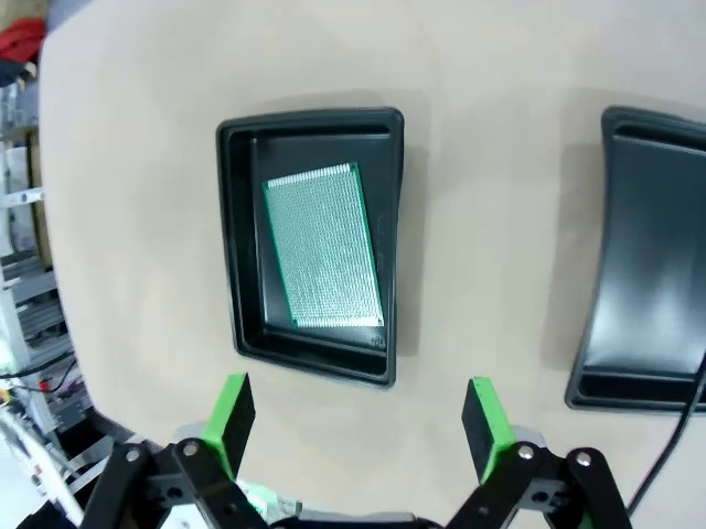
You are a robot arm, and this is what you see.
the depth at the surface at column 160, row 409 in millimetres? Answer: Approximately 444 mm.
From the surface at column 94, row 220, how far is the surface at column 33, row 185 in millimetres? Answer: Approximately 1438 mm.
The surface at column 81, row 117 is further than the surface at column 526, row 335 by how much in millimetres? Answer: Approximately 107 mm.
the surface at column 205, row 255 or the surface at column 33, row 185 nearer to camera Answer: The surface at column 205, row 255.
What depth does the camera see the surface at column 654, row 200 at in millimetres? Answer: Approximately 196 mm.
How far is the surface at column 94, row 220 from where the picture was taken in millimetres? Answer: Approximately 394 mm.
Distance from the surface at column 205, row 255 to the surface at column 526, row 335 in millimetres? Answer: Approximately 274 mm.
What distance separates the surface at column 81, row 117 from the surface at column 654, row 200 in millimetres? Answer: Approximately 558 mm.
